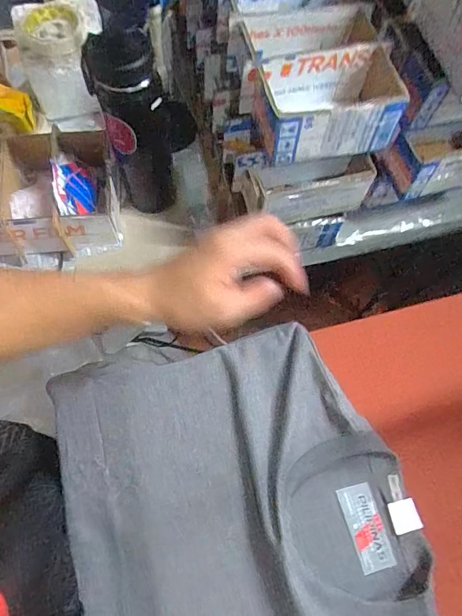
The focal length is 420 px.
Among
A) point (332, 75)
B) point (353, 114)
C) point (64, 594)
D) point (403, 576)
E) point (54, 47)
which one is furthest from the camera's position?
point (54, 47)

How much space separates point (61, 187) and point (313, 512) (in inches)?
20.42

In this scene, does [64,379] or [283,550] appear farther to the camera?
[64,379]

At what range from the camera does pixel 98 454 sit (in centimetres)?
40.7

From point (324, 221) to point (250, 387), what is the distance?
28.0 cm

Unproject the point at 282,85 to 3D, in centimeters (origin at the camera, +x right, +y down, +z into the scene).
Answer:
(6.2, -26.9, 50.4)

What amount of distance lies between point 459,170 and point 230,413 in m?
0.45

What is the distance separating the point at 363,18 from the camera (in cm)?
52.4

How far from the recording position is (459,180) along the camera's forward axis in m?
0.58

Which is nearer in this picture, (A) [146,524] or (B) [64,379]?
(A) [146,524]

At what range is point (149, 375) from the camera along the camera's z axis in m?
0.43

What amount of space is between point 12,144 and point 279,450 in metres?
0.60

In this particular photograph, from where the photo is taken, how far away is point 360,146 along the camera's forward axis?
0.50m

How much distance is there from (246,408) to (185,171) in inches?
17.65

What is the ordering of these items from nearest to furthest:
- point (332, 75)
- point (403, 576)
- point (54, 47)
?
1. point (403, 576)
2. point (332, 75)
3. point (54, 47)

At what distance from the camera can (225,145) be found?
1.863 feet

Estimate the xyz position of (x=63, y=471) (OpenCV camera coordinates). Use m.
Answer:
(-0.164, 0.159, 0.407)

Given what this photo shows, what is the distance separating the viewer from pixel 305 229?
1.936ft

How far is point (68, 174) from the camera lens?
606 millimetres

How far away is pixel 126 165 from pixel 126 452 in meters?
0.43

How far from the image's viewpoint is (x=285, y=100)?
1.727 ft

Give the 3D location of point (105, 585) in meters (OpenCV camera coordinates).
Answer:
(-0.109, 0.242, 0.364)

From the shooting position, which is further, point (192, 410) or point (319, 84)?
point (319, 84)
